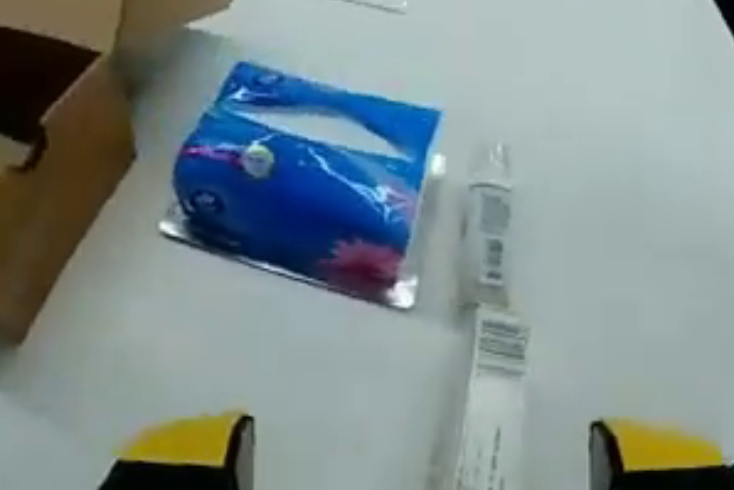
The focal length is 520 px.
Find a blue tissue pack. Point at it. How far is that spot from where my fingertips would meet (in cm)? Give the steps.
Where the fingertips would meet: pixel (450, 403), depth ≈ 12.8 cm
Blue tissue pack: pixel (304, 205), depth ≈ 26.0 cm
Forward = object depth - fingertip depth = 26.0 - 12.8 = 13.2 cm
Right of the fingertips ≈ -6.3 cm
Down from the fingertips ≈ -4.8 cm
Distance = √(forward² + right² + down²) = √(13.2² + (-6.3)² + (-4.8)²) = 15.4 cm
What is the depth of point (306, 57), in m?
0.41
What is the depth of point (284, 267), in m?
0.29
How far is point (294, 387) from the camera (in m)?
0.25
